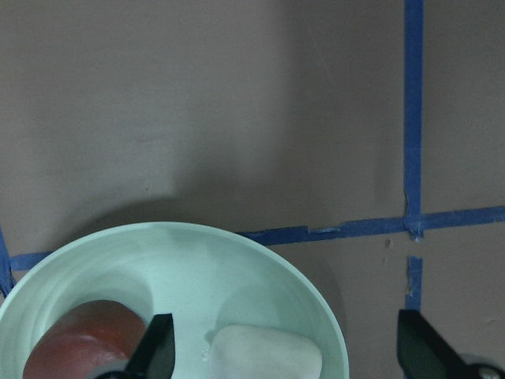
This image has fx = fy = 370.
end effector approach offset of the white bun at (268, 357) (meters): 0.031
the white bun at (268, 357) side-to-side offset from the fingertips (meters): 0.005 to the left
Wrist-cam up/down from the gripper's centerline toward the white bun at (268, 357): down
